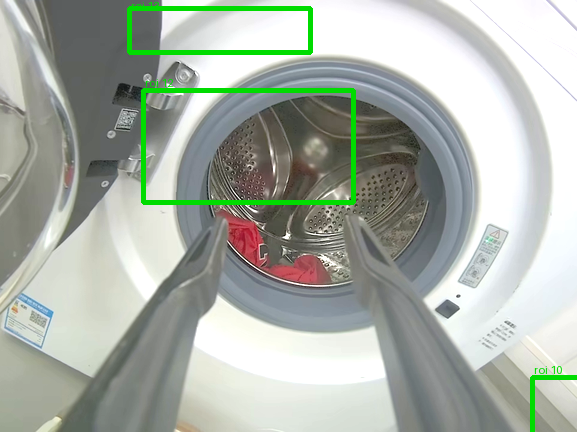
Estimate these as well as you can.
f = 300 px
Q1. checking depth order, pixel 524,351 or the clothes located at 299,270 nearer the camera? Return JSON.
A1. {"answer": "clothes located at 299,270"}

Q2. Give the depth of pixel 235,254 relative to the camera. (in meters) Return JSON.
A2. {"answer_m": 0.477}

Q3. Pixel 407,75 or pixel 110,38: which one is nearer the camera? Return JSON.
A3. {"answer": "pixel 110,38"}

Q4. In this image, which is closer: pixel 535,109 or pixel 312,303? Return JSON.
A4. {"answer": "pixel 535,109"}

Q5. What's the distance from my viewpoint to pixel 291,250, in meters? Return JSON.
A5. {"answer_m": 0.776}

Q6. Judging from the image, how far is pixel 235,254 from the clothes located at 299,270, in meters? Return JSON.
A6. {"answer_m": 0.131}

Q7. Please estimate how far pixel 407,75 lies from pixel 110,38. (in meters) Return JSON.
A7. {"answer_m": 0.244}

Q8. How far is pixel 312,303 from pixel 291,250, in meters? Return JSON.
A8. {"answer_m": 0.335}

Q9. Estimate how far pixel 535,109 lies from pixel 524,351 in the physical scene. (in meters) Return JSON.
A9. {"answer_m": 1.822}

